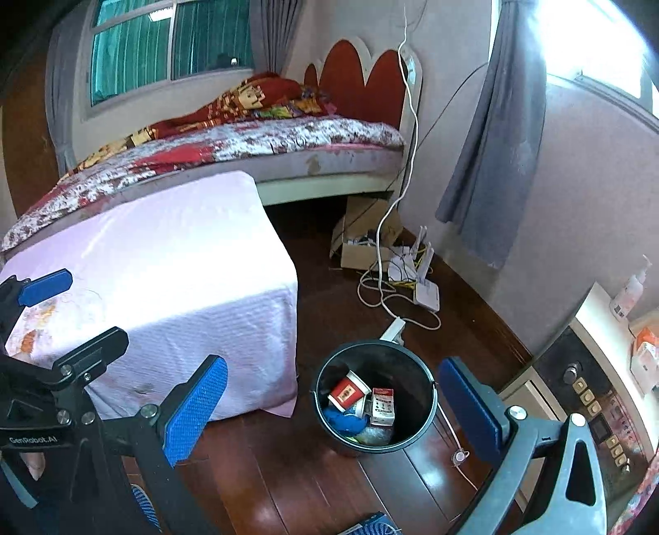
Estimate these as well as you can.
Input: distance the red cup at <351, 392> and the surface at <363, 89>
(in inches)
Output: 54.8
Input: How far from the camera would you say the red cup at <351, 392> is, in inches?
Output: 20.1
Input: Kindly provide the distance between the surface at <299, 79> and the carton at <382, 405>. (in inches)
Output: 92.2
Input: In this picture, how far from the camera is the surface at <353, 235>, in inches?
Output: 47.5
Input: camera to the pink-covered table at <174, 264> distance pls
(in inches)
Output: 14.4
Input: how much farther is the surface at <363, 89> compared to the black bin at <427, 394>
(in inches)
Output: 24.0
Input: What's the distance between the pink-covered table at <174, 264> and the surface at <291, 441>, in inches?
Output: 19.7
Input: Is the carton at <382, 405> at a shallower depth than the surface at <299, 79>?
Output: yes
